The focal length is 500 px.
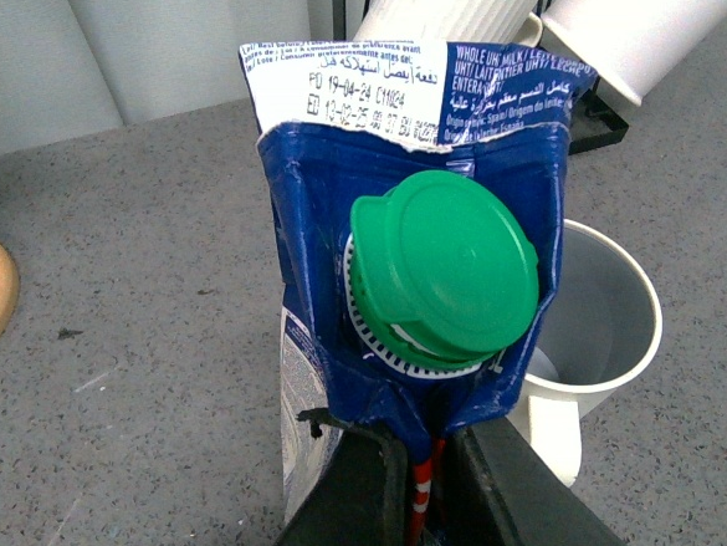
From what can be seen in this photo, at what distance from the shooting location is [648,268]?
1.065 feet

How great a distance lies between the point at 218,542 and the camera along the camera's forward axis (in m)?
0.219

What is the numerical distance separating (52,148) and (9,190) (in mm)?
49

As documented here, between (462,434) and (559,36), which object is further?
(559,36)

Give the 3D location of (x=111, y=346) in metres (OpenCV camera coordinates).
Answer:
(-0.141, 0.041, 0.278)

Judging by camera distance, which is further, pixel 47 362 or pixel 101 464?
pixel 47 362

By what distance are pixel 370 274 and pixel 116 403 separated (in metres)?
0.240

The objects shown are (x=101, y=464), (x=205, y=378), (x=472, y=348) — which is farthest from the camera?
(x=205, y=378)

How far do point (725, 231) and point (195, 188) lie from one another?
1.244ft

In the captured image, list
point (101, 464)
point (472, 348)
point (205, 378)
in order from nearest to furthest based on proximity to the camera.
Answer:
point (472, 348) → point (101, 464) → point (205, 378)

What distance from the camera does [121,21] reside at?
35.0 cm

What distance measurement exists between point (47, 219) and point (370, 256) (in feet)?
1.128

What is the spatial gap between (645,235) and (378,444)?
13.33 inches

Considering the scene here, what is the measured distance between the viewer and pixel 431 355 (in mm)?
70

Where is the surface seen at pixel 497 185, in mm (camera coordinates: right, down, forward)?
(23, -15, 84)

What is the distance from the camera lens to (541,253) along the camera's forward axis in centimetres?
7.9

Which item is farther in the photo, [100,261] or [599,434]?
[100,261]

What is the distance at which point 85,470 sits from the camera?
0.775ft

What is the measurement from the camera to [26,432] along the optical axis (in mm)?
247

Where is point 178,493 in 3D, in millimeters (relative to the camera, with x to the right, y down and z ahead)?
(-87, 103, 231)

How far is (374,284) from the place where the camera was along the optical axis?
67 millimetres

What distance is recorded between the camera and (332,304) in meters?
0.072

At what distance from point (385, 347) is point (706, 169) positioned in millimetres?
429
